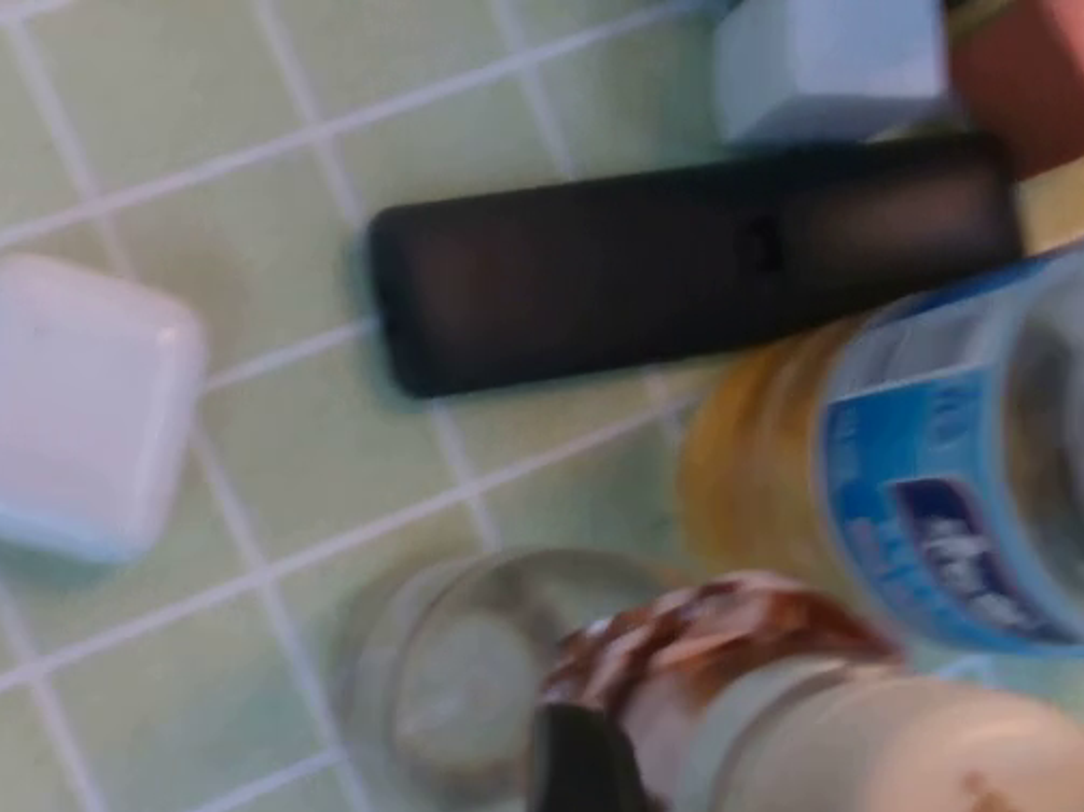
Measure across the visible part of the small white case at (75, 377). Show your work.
Actual size ≈ 5.2 cm
Edges: (29, 546), (103, 276)
Size in pixels = √((103 − 29)² + (546 − 276)²) = 280 px
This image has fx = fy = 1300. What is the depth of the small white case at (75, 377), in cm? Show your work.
Depth = focal length × actual size ÷ size in pixels = 1300 × 5.2 ÷ 280 = 24.1 cm
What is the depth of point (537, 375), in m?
0.264
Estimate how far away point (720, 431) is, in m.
0.256
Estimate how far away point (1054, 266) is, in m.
0.179
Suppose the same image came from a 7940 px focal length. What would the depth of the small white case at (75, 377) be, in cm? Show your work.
Depth = focal length × actual size ÷ size in pixels = 7940 × 5.2 ÷ 280 = 147.5 cm
